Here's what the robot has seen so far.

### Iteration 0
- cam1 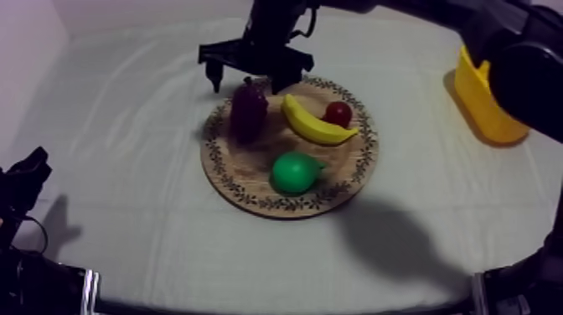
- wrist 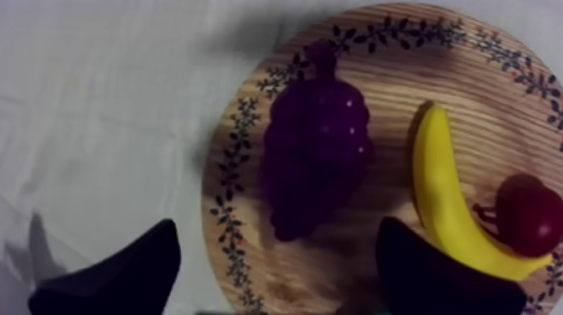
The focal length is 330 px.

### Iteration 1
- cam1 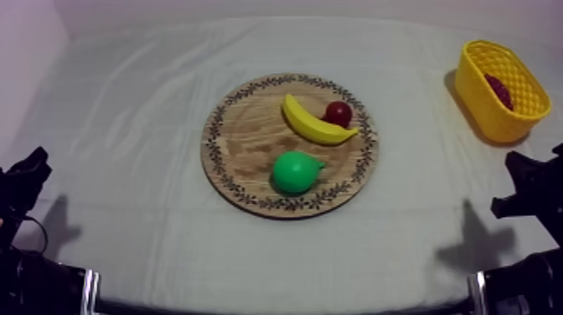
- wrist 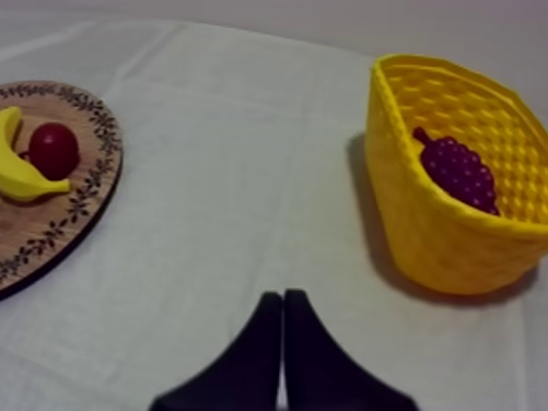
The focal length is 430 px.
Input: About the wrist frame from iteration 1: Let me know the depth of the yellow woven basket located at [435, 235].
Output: ~0.269 meters
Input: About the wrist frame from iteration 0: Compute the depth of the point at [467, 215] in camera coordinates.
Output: ~0.177 meters
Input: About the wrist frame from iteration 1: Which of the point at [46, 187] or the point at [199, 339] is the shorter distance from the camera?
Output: the point at [199, 339]
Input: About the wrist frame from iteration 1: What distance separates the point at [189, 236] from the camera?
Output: ~0.334 meters
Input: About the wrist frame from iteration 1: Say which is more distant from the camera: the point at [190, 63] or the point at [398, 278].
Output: the point at [190, 63]
